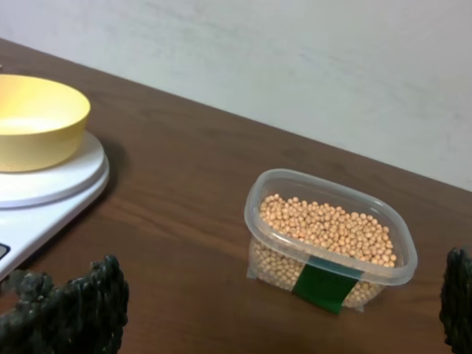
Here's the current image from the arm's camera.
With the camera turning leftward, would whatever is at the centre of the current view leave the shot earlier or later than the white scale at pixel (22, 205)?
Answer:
earlier
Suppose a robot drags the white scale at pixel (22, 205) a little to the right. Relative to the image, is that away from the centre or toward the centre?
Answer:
toward the centre
